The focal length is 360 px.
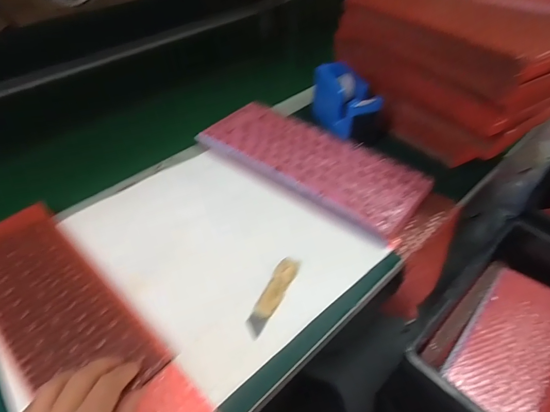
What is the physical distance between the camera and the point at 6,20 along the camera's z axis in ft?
6.454

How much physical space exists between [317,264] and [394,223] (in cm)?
9.8

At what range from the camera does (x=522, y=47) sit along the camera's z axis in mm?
353

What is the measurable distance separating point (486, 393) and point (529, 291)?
266mm

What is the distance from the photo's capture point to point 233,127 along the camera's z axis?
545 mm

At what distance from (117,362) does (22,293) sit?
14.5 centimetres

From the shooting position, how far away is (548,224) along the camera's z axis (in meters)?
0.740

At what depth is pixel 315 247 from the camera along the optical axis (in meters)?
0.435

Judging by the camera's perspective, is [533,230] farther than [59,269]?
Yes

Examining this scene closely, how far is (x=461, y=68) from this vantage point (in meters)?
0.398

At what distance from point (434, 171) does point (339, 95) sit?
0.177m

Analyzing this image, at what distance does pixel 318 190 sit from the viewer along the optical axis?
1.473ft

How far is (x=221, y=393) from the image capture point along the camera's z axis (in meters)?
0.303

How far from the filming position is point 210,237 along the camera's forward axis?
44.0 centimetres

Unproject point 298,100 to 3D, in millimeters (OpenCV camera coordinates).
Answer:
(40, -181, 625)

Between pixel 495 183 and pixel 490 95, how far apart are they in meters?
1.107

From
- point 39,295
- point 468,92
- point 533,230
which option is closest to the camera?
point 39,295

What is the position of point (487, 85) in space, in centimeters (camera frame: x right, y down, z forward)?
(21.9, -12.5, 38.0)

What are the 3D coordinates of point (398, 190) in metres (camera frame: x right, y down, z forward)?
(0.152, -0.019, 0.450)

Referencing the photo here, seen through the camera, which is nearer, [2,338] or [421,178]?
[2,338]

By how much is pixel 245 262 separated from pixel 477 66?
326 mm

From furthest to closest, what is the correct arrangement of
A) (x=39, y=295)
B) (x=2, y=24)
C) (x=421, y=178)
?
1. (x=2, y=24)
2. (x=421, y=178)
3. (x=39, y=295)

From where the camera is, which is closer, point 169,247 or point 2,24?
point 169,247
